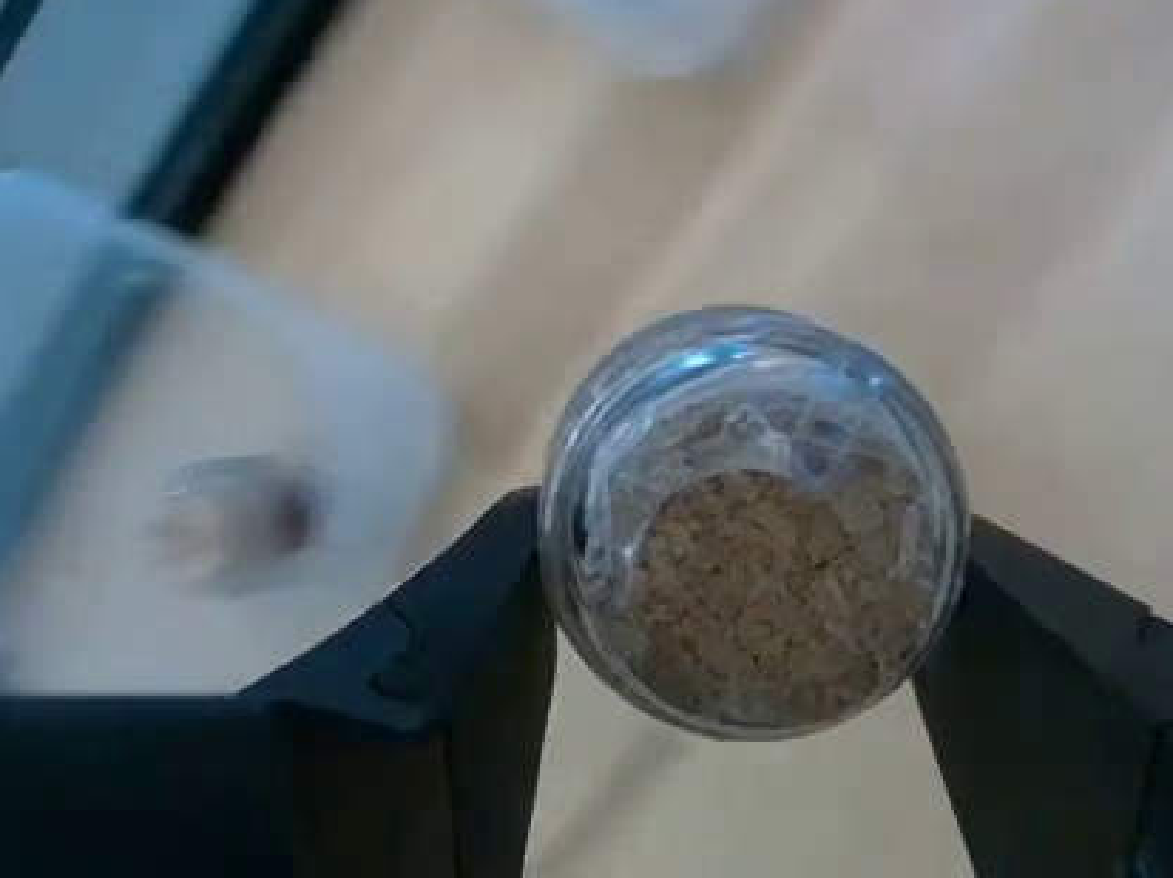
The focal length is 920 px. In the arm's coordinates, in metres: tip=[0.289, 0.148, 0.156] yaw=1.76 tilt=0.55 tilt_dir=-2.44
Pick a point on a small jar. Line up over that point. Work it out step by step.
Small jar: at (234, 515)
Spot straight below the gripper: (703, 537)
Error right in the picture ~ -0.160 m
Error up in the picture ~ -0.001 m
Picture right, in the arm's axes = (cos(yaw), sin(yaw)) = (cos(1.76), sin(1.76)) = (-0.188, 0.982)
Picture up, in the arm's axes = (-sin(yaw), cos(yaw)) = (-0.982, -0.188)
Move = error right * picture right + error up * picture up = -0.160 * (-0.188, 0.982) + (-0.001) * (-0.982, -0.188) = (0.031, -0.157) m
New position = tip + move = (0.289, 0.148) + (0.031, -0.157) = (0.320, -0.009) m
Distance to move = sqrt(0.031**2 + (-0.157)**2) = 0.160 m
Lined up to begin with (within 0.02 m)? 0.160 >= 0.02, so no
